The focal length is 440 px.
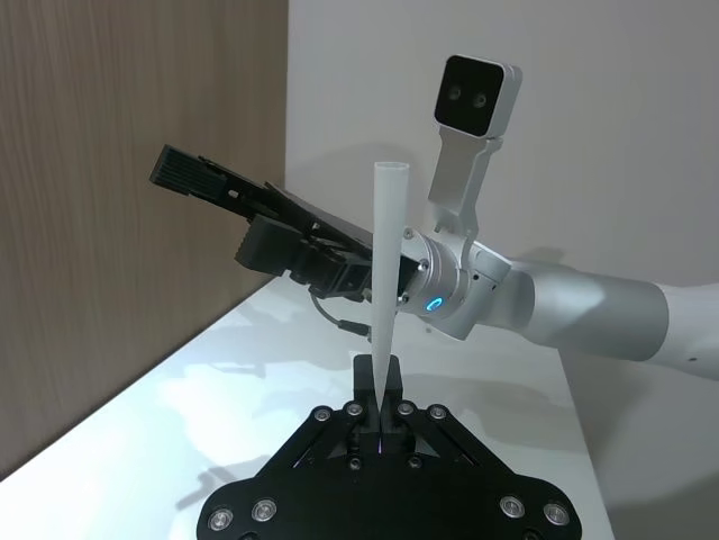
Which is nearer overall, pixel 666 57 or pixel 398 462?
pixel 398 462

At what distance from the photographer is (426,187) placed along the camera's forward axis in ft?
2.482

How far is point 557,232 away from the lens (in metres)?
0.721

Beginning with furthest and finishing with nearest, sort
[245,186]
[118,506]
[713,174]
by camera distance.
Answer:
[713,174] → [118,506] → [245,186]

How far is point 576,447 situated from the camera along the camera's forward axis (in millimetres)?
484

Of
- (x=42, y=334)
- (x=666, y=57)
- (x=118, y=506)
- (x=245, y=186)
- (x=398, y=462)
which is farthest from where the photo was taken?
(x=666, y=57)

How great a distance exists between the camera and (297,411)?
1.588 feet

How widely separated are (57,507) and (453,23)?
733 millimetres

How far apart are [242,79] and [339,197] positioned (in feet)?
0.879

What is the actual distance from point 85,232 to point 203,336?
24.5cm

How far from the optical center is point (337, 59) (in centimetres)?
71.3

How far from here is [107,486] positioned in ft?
1.214

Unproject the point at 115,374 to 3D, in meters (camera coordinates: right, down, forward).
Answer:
(-0.264, 0.111, 0.477)

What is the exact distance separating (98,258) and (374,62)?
50.5 cm

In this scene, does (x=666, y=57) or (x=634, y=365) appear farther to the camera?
(x=634, y=365)

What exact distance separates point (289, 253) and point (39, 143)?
306 millimetres

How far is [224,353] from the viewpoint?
579 mm

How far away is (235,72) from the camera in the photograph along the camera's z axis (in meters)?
0.593

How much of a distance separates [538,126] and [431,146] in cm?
16.5

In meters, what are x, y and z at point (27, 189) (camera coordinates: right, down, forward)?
(-0.261, -0.065, 0.346)

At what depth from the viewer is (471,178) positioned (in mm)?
287

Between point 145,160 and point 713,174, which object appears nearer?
point 145,160

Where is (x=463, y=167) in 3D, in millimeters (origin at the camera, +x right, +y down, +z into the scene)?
(68, -68, 287)
